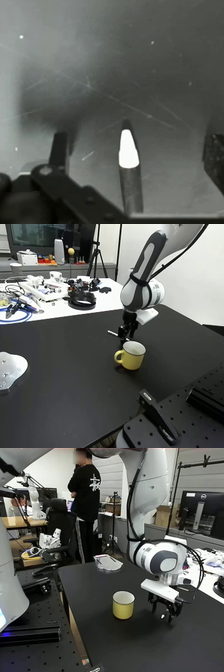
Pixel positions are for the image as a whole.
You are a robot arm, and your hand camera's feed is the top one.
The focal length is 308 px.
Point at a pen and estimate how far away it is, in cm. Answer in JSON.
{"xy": [130, 177], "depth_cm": 17.5}
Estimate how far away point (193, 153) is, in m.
0.171
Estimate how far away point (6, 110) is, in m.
0.165
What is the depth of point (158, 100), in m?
0.162
